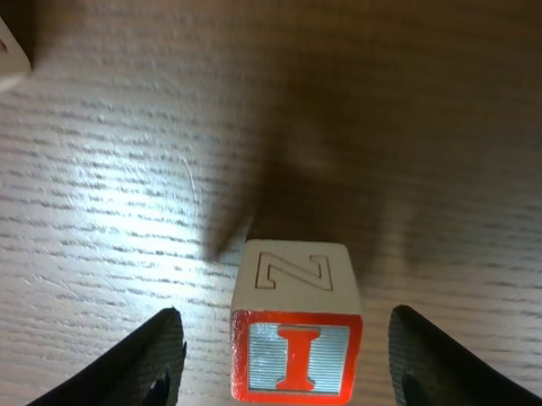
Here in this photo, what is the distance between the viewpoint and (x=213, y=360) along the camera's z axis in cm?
12.8

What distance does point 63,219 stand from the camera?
0.107 m

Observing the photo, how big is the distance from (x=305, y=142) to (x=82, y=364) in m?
0.111

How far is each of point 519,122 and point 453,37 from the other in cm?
2.8

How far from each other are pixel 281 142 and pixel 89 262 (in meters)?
0.069

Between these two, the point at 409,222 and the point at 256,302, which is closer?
the point at 256,302

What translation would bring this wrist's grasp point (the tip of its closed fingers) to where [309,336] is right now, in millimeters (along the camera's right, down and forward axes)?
(6, -6, -16)

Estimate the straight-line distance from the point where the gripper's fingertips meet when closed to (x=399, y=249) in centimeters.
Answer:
4.3

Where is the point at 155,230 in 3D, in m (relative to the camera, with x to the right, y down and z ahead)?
(-0.034, 0.008, 0.108)

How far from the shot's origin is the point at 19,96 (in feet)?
0.306

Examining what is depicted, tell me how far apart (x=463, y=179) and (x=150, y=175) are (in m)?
0.085

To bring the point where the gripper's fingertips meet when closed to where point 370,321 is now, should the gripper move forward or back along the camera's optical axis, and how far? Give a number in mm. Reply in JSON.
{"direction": "forward", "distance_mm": 23}

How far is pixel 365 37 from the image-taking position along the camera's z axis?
8.4 cm

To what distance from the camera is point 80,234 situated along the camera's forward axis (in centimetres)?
10.9

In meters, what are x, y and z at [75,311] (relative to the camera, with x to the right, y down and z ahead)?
(-0.064, 0.036, 0.121)

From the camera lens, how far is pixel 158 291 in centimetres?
11.7

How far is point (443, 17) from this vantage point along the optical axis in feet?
0.269

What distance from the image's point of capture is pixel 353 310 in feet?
0.255

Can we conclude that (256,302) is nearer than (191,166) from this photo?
Yes

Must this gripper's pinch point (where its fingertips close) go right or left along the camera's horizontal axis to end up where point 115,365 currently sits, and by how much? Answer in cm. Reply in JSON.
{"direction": "left", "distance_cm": 3.1}

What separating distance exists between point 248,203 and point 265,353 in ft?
0.131

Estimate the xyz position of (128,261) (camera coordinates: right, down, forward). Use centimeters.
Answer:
(-4.3, 1.8, 11.2)

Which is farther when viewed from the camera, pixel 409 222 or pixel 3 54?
pixel 409 222

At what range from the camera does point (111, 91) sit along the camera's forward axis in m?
0.092

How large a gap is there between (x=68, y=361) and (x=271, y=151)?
0.106m
